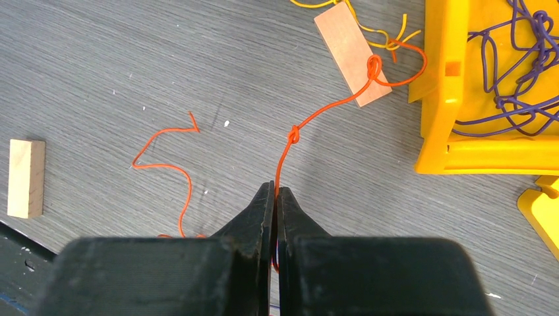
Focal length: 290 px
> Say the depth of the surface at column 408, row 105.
21.3 cm.
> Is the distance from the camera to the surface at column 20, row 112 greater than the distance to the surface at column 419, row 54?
Yep.
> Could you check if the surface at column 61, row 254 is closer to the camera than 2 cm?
Nope.
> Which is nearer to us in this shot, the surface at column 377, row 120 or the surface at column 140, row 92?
The surface at column 377, row 120.
